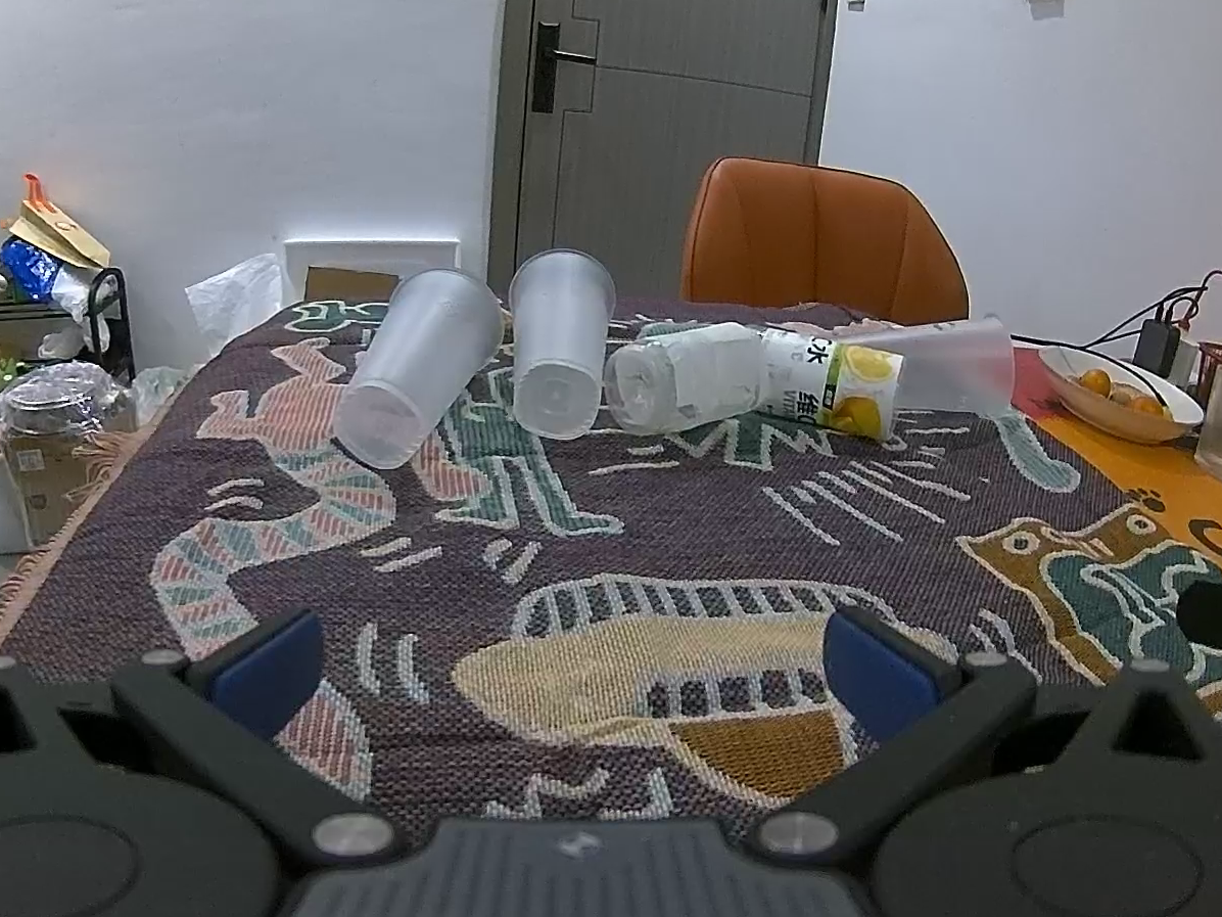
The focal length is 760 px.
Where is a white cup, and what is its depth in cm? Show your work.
Position in the image: (560, 291)
Endpoints: (515, 344), (605, 344)
Span in pixels = 605 − 515 = 90 px
True span ≈ 5.6 cm
Depth = focal length × true span ÷ span in pixels = 760 × 5.6 ÷ 90 = 47.3 cm
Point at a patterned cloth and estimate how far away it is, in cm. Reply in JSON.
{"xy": [594, 624], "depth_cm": 30.8}
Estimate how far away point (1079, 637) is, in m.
0.308
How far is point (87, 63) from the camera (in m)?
1.443
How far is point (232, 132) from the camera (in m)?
1.610
